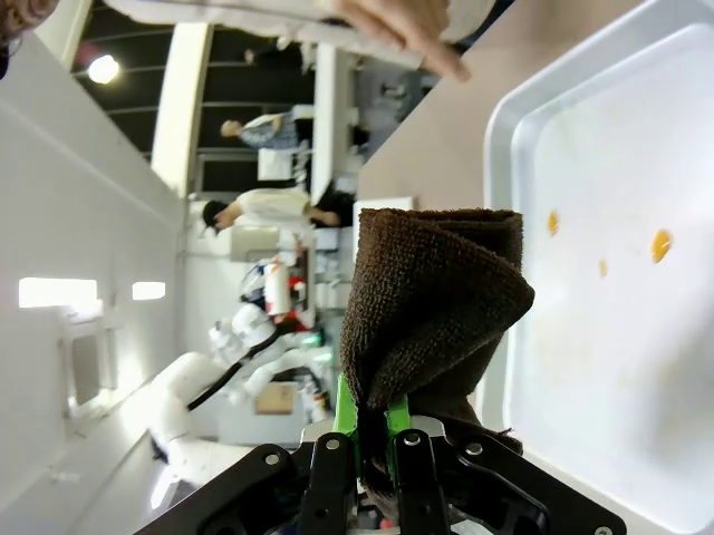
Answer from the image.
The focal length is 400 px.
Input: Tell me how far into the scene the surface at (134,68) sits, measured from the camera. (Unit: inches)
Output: Somewhere near 177.0 in.
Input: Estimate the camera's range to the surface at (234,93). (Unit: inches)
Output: Estimated at 198.4 in.
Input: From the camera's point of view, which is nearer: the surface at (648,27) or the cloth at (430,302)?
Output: It's the cloth at (430,302).
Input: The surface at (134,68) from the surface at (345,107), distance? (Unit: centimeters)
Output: Approximately 444.8 cm.
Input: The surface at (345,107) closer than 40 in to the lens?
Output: No
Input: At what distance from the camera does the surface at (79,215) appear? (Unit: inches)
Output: Roughly 96.5 in.
